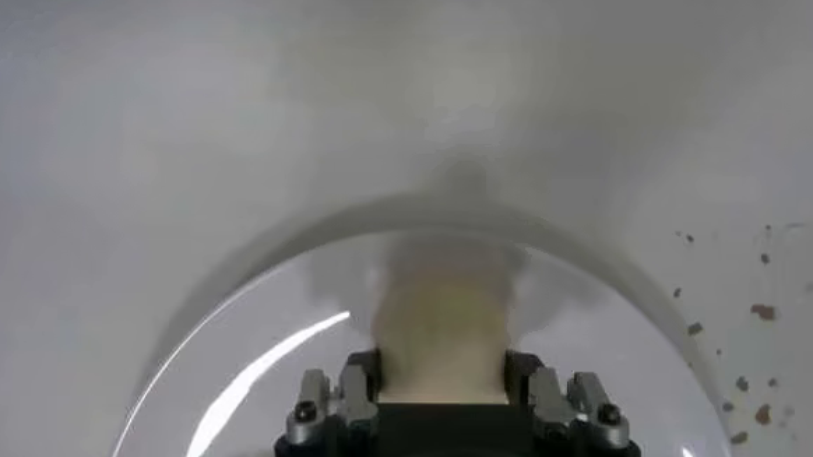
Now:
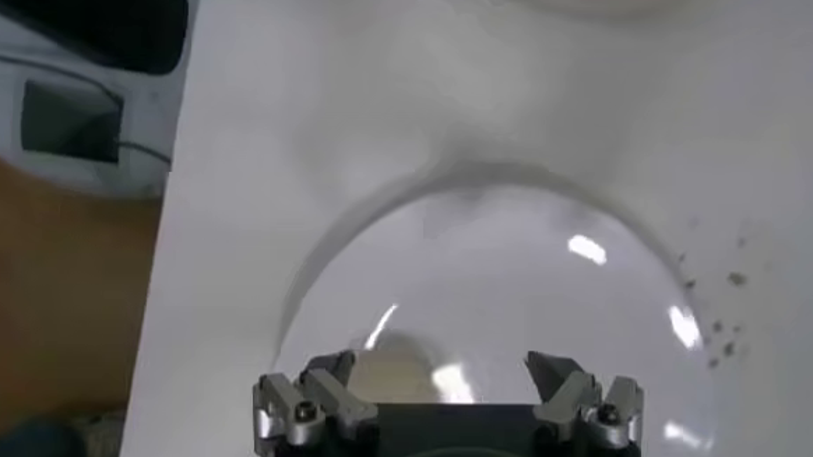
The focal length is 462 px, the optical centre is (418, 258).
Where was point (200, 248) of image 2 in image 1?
[8, 361]
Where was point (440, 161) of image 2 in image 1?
[319, 201]
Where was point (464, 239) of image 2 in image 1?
[357, 309]
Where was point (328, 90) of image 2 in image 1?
[157, 125]
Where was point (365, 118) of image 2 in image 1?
[209, 156]
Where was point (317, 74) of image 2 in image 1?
[140, 106]
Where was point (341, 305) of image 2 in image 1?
[195, 422]
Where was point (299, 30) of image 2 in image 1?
[109, 49]
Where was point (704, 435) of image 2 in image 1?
out of view
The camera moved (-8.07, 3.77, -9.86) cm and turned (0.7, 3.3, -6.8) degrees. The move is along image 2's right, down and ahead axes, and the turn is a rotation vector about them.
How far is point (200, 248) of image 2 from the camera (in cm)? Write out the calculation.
In image 1: (8, 361)
Lens distortion: small
Corrected for the turn = (8, 361) rotated by (-0.7, -3.3, 6.8) degrees = (-54, 319)
Shift in x = -54 − 200 = -254 px
Pixels from centre = -54 − 418 = -472 px
Depth = (focal length × move right − pixels from centre × move ahead) ÷ shift = (462 × (-8.07) − (-472) × (-9.86)) ÷ (-254) = (-3728.34 − 4653.92) ÷ (-254) = -8382.26 ÷ (-254) = 33.0 cm
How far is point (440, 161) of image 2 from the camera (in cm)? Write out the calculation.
In image 1: (319, 201)
Lens distortion: small
Corrected for the turn = (319, 201) rotated by (-0.7, -3.3, 6.8) degrees = (298, 193)
Shift in x = 298 − 440 = -142 px
Pixels from centre = 298 − 418 = -120 px
Depth = (focal length × move right − pixels from centre × move ahead) ÷ shift = (462 × (-8.07) − (-120) × (-9.86)) ÷ (-142) = (-3728.34 − 1183.2) ÷ (-142) = -4911.54 ÷ (-142) = 34.6 cm
